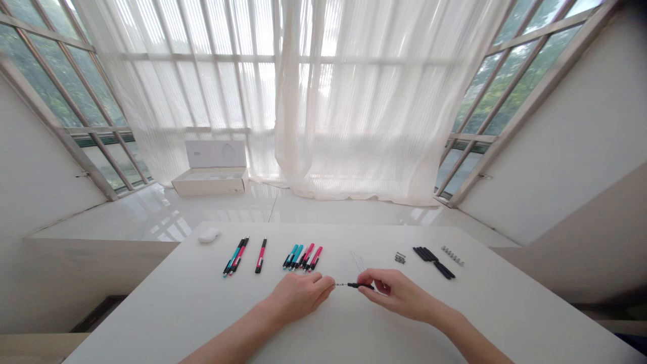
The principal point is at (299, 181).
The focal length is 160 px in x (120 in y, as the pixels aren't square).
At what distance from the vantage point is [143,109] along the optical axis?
82.2 cm

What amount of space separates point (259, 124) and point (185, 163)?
0.575 metres

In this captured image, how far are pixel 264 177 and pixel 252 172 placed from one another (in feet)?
0.335

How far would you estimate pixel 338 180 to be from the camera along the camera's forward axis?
966mm

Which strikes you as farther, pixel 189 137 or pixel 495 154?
pixel 189 137

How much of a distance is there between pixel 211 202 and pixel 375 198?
126.3 centimetres

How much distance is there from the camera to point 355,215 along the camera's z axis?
1188 mm

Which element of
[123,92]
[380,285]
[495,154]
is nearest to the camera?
[380,285]

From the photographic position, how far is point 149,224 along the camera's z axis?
105.6cm

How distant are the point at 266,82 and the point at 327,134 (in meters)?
0.462

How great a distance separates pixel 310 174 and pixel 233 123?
610mm

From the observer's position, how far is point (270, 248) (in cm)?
44.5

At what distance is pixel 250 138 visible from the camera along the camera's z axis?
96.6 centimetres

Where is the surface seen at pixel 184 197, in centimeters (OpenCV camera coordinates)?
(-66.5, 12.0, 91.4)

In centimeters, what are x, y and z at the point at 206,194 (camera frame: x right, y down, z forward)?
(-53.5, 9.8, 91.6)

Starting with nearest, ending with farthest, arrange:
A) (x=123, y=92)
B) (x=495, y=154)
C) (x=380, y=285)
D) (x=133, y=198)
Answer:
(x=380, y=285)
(x=495, y=154)
(x=123, y=92)
(x=133, y=198)

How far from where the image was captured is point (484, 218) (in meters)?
0.688

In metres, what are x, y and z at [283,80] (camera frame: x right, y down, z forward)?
(-0.073, -0.619, 0.732)

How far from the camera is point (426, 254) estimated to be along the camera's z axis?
0.437 m

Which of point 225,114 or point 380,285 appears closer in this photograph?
point 380,285

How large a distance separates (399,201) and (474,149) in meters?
0.445

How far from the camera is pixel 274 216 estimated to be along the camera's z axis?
137.8 centimetres
